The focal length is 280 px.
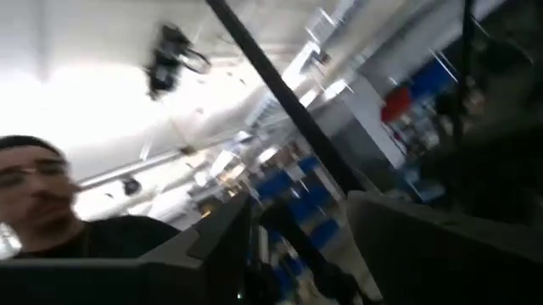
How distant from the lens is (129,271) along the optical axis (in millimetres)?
35

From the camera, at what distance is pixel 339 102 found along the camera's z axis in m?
5.197

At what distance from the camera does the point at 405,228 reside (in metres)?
0.070

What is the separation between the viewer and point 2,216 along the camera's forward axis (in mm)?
605

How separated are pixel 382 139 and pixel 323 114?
47.57 inches

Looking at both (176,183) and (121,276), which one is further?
(176,183)

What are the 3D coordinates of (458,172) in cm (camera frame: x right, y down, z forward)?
(8.1, 0.8, 11.9)

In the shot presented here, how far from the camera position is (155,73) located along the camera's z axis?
2.658m

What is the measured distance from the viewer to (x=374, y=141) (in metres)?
4.742

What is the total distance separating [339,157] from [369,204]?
0.569 m

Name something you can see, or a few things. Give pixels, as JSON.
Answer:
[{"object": "black strand", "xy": [280, 93]}]

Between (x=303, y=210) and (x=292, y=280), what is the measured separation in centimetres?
96.3

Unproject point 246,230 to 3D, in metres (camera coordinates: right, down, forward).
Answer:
(-0.009, 0.026, 0.095)

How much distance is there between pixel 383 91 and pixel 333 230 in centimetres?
250.9

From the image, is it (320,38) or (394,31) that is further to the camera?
(394,31)

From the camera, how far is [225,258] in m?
0.071

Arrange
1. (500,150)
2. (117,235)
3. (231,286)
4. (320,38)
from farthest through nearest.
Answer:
(320,38), (117,235), (500,150), (231,286)

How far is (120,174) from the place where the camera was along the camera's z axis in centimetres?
314.0
